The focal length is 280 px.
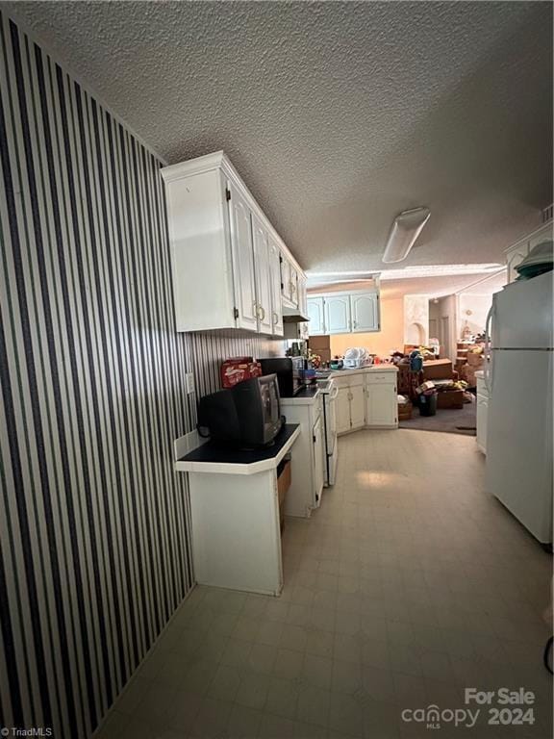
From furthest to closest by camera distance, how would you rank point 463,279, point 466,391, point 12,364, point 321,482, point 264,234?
point 466,391 > point 463,279 > point 321,482 > point 264,234 > point 12,364

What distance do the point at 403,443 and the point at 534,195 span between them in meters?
2.76

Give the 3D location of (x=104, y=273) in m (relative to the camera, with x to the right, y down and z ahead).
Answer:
(-0.67, -0.37, 1.09)

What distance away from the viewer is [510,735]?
945 millimetres

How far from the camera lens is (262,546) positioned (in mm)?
1488

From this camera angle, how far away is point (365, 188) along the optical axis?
1.84m

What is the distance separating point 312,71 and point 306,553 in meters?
2.37

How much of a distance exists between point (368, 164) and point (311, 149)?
1.21 feet

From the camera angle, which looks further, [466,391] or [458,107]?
[466,391]

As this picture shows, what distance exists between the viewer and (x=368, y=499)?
2.38 metres

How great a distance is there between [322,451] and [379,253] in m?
2.27

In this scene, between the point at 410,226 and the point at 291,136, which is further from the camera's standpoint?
the point at 410,226

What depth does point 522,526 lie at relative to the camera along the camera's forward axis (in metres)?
1.95

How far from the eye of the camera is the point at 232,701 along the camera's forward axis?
105cm

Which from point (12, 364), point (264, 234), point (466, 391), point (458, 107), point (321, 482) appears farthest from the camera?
point (466, 391)

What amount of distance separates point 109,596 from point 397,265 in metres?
4.08

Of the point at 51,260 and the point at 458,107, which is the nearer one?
the point at 51,260

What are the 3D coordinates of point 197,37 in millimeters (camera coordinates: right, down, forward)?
(-249, -1042, 887)

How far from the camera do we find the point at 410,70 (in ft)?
3.43

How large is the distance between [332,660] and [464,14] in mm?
2342

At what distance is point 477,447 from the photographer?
130 inches

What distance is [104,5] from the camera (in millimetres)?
791

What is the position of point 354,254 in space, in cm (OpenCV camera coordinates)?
(87, -129, 317)
